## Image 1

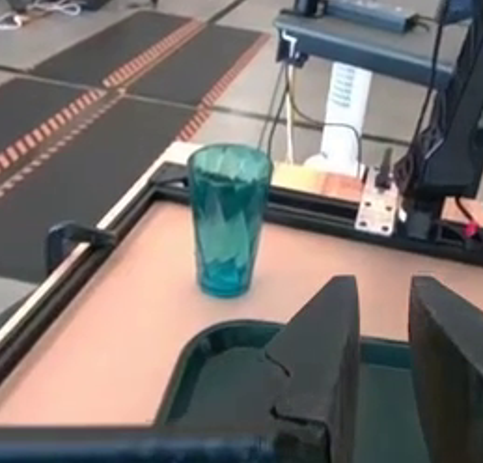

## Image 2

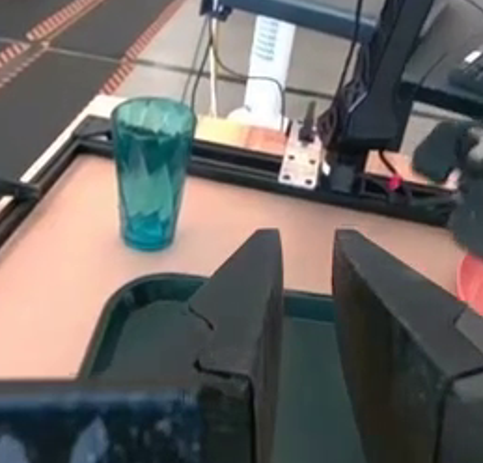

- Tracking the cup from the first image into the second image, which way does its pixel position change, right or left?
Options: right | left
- left
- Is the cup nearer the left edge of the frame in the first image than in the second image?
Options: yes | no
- no
